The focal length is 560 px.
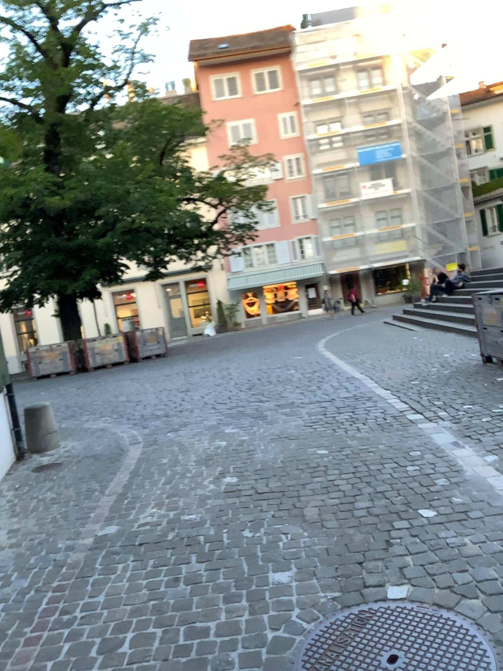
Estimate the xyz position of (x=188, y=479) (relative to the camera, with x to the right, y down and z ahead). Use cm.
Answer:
(-46, 113, 418)

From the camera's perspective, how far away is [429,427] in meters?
4.80

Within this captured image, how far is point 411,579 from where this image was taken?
8.12ft

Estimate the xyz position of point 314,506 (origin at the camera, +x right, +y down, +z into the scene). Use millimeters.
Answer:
(393, 1090, 3445)

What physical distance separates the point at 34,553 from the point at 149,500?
83 cm

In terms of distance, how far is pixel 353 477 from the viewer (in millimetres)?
3867

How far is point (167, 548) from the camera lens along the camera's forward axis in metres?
3.11

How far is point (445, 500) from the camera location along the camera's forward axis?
3264mm

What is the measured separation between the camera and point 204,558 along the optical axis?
293cm

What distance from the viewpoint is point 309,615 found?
2311 millimetres

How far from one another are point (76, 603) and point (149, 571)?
15.0 inches

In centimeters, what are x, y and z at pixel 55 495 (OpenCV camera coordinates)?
(-145, 124, 417)

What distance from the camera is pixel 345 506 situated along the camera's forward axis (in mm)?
3389

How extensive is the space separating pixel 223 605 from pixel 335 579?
523 millimetres

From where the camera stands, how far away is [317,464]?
4250 millimetres
